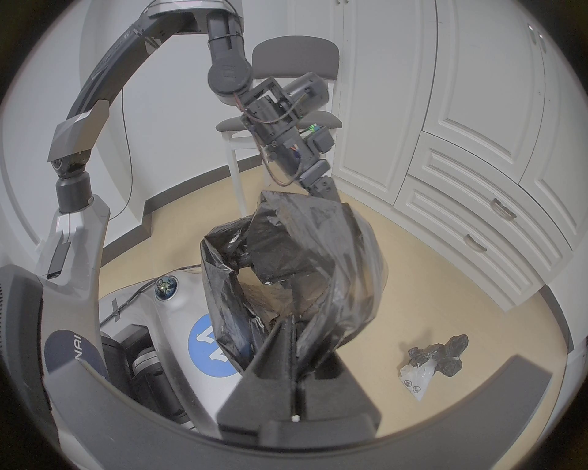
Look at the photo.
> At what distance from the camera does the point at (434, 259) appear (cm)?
56.6
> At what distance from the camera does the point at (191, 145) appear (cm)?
80.7
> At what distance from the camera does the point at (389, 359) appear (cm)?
33.6
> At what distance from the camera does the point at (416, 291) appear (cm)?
47.5
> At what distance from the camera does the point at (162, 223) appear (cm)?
76.0
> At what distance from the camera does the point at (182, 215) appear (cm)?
80.6
